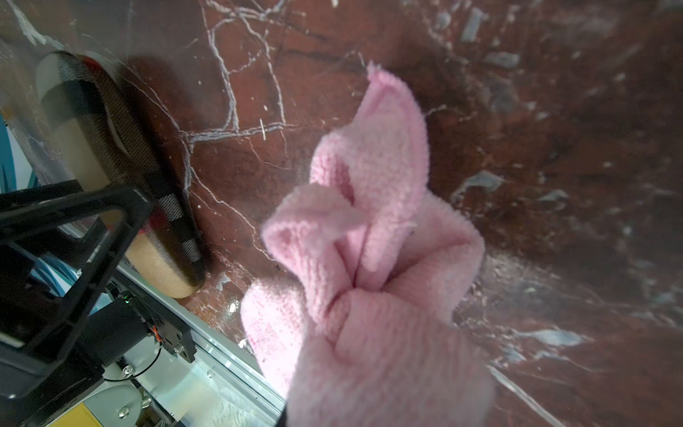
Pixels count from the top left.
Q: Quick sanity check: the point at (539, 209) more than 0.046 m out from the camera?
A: yes
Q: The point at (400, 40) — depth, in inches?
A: About 3.0 in.
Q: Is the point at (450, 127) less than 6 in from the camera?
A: yes
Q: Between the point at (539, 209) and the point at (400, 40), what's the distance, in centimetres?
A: 6.7 cm
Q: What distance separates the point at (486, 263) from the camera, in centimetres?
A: 9.1 cm from the camera.
